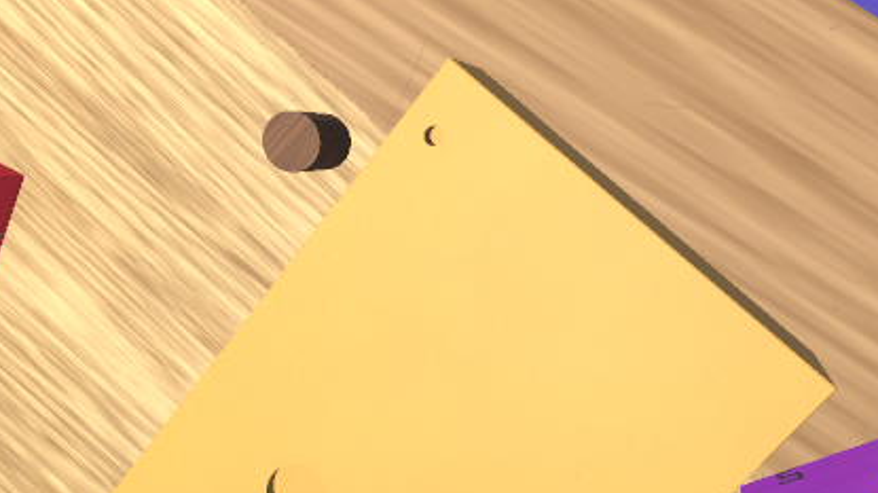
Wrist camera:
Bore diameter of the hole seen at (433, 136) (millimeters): 6
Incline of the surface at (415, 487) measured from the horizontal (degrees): 0
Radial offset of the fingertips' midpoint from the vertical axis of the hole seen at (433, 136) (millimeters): 83
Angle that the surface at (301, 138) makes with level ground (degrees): 0
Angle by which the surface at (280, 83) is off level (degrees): 0
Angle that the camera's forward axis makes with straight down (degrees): 14
